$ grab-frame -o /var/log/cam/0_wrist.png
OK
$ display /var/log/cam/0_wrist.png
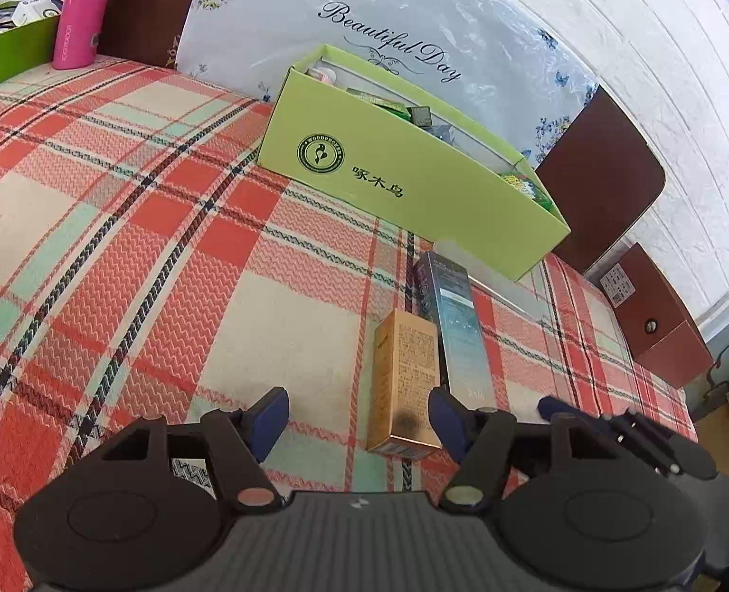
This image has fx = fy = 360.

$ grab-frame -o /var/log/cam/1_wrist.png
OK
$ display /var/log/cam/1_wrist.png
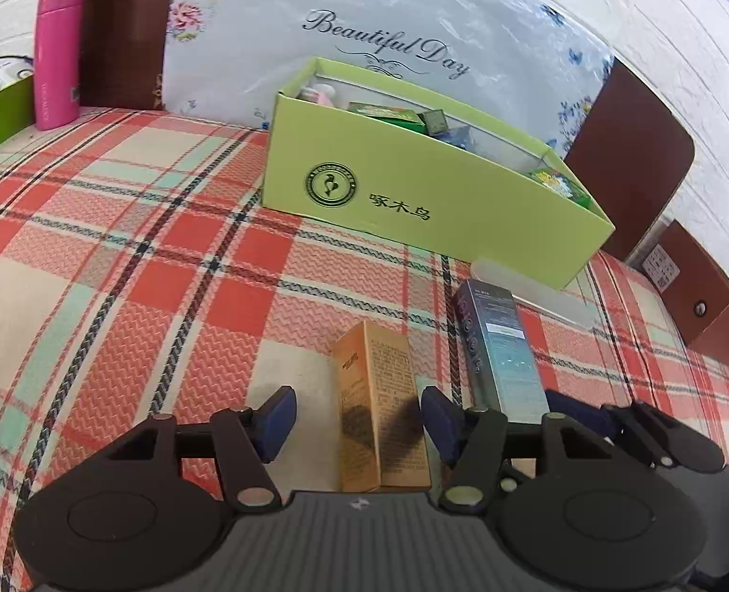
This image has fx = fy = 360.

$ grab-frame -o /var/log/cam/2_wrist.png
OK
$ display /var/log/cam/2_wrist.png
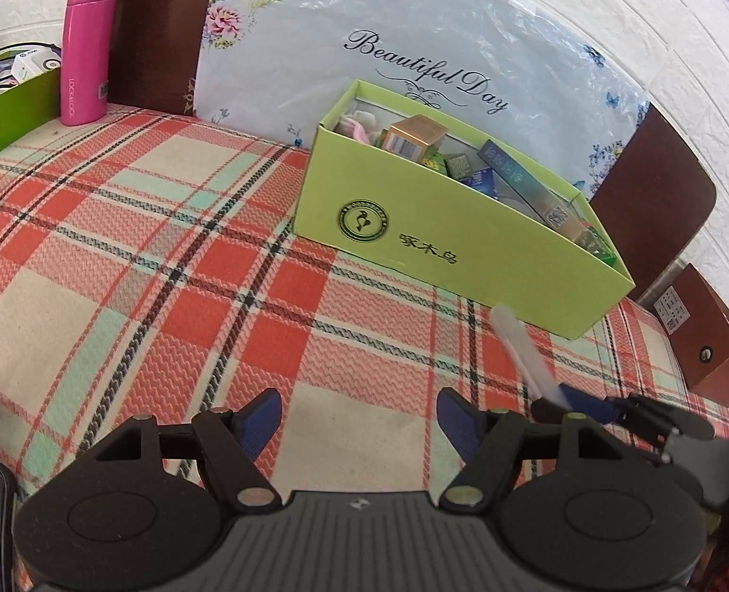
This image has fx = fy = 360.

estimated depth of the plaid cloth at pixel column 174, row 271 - 8 in
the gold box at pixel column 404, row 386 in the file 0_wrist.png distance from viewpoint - 7 in
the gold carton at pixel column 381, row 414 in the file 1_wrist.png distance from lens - 5 in
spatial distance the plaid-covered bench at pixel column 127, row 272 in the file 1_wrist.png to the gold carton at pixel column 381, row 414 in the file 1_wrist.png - 6 in
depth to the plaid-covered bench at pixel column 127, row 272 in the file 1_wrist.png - 7 in
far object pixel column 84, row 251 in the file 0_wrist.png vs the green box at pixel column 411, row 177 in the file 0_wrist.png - the green box at pixel column 411, row 177 in the file 0_wrist.png
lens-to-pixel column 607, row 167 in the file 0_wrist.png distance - 15 in
